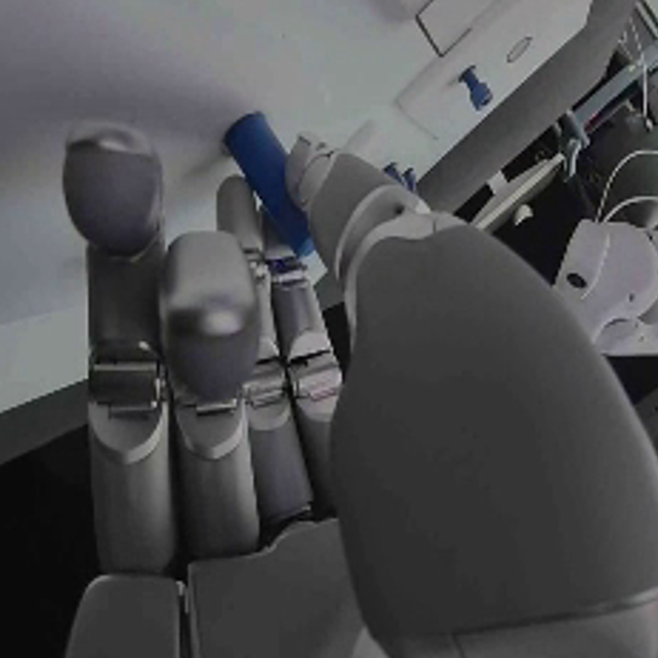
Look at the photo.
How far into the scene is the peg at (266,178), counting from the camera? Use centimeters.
12.0 centimeters.

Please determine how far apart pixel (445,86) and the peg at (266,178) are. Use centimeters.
14.0 centimeters.

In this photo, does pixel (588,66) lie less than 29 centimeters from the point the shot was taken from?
Nope.

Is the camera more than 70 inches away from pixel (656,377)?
Yep.

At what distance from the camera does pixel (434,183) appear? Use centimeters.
42.2 centimeters.

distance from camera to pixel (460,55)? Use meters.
0.175 meters.

